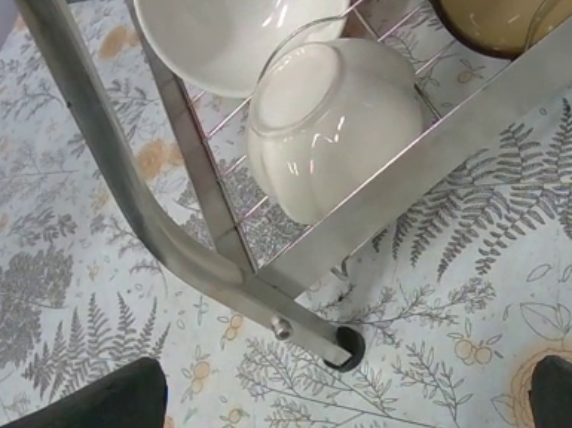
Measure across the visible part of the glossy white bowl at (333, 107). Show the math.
True size ~ 9.0 cm
Edge pixels: (254, 177), (399, 54)
Size in pixels = sqrt((399 - 254)**2 + (177 - 54)**2) = 190 px
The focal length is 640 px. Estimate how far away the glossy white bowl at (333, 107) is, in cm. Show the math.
Distance = focal length * true size / size in pixels = 640 * 9.0 / 190 = 30.3 cm
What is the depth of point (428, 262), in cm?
33.4
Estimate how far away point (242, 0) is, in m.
0.38
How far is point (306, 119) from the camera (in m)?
0.28
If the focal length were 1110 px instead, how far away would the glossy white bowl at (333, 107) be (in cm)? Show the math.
Distance = focal length * true size / size in pixels = 1110 * 9.0 / 190 = 52.6 cm
